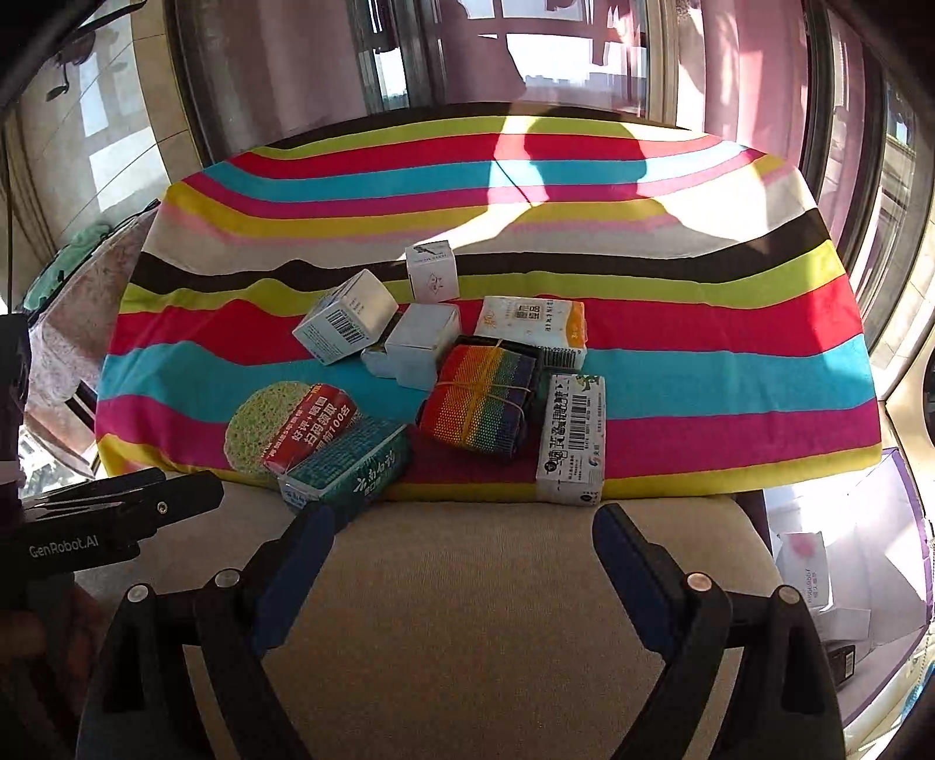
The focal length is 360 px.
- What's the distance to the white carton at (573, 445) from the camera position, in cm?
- 16.9 cm
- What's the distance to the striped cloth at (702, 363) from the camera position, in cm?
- 22.8 cm
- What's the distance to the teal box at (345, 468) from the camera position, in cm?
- 15.8 cm
